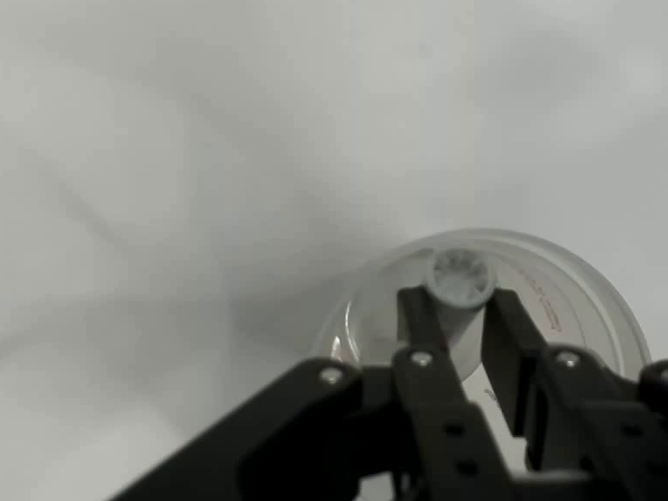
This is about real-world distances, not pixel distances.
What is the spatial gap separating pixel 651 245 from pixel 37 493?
0.29 meters

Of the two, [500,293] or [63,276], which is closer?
[500,293]

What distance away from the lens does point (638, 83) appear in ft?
0.88

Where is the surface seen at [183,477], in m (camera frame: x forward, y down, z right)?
(0.093, 0.033, -0.022)

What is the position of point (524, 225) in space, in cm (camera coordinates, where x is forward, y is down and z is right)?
(27.2, -1.1, 8.2)

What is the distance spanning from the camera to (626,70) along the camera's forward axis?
0.27 metres

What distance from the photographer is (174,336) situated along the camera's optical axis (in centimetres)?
27.3

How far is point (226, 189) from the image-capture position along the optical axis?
267mm

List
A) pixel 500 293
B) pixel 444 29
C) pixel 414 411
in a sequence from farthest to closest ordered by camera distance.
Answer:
pixel 444 29
pixel 500 293
pixel 414 411

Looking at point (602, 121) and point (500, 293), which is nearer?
point (500, 293)

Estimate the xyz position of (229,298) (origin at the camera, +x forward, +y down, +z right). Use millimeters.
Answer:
(272, 21, -45)

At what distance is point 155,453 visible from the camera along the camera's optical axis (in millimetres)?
278

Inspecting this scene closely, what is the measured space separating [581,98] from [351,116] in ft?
0.32

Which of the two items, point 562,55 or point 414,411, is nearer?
point 414,411

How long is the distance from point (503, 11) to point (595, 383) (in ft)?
0.63

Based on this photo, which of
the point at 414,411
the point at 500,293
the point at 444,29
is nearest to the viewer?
the point at 414,411

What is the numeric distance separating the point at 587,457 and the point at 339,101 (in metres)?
0.20

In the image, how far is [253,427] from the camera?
104mm

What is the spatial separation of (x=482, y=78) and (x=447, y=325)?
5.50 inches

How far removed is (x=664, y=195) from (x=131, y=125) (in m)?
0.23

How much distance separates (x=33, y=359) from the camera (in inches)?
10.72

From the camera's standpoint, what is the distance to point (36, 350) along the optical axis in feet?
0.89

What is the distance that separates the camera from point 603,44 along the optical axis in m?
0.27
